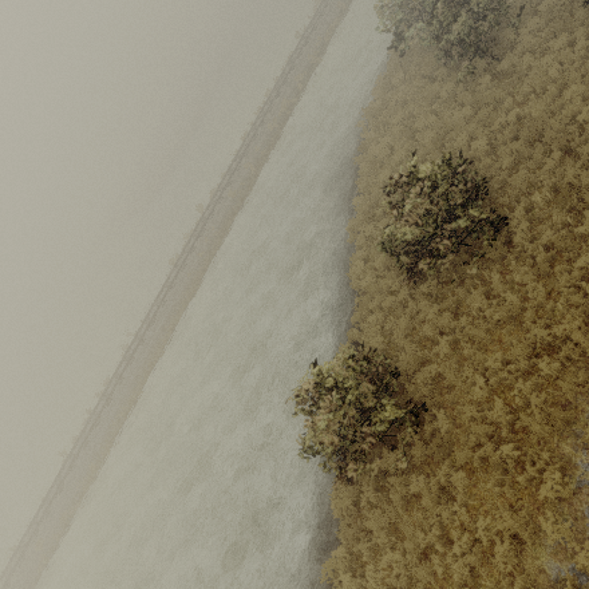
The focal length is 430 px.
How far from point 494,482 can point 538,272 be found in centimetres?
483

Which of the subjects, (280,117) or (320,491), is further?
(280,117)

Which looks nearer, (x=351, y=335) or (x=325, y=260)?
(x=351, y=335)

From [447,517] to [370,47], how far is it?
2668cm

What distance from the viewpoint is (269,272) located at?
22.0 m

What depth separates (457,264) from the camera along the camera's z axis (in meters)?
11.9

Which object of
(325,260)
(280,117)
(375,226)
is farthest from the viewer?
(280,117)

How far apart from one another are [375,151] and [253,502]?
47.2 ft

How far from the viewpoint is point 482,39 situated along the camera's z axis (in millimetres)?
14361

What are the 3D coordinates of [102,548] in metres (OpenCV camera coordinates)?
(-9.31, 12.43, 22.10)

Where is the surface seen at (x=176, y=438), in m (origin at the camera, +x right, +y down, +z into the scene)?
(-5.65, 6.97, 21.46)

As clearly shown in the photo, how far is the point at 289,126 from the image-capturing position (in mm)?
31041

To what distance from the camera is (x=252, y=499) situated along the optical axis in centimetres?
1467

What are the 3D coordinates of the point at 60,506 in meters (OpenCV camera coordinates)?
(-13.72, 12.58, 26.96)

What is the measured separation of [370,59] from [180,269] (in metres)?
18.5

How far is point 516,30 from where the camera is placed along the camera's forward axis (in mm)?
14430

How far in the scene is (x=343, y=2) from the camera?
3443cm

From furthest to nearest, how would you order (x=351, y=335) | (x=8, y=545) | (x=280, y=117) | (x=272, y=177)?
(x=8, y=545), (x=280, y=117), (x=272, y=177), (x=351, y=335)

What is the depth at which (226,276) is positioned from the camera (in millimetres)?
26366

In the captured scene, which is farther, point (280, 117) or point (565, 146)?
point (280, 117)
